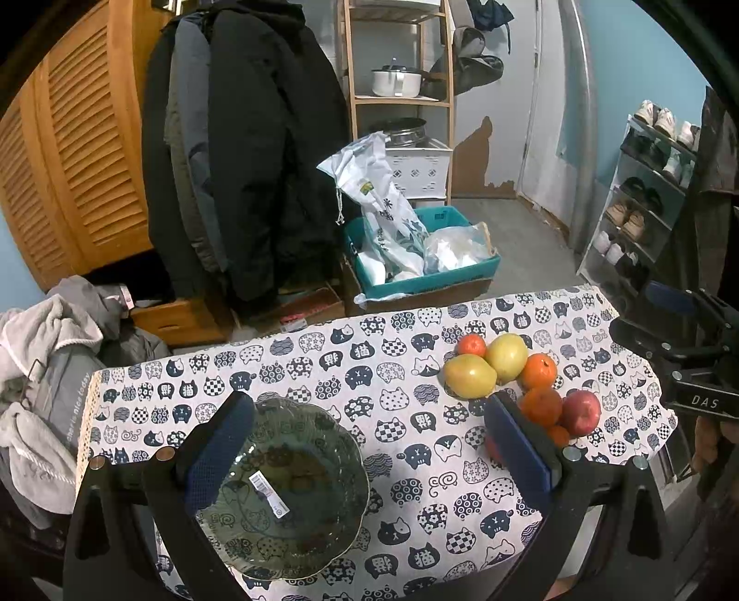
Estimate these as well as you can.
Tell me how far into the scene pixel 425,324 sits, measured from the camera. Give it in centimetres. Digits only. 47.9
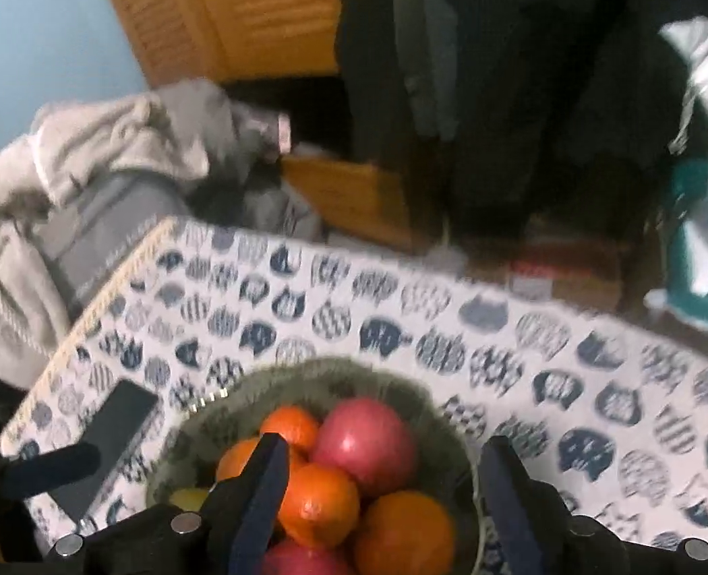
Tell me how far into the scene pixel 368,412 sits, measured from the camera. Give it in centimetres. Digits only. 25.3
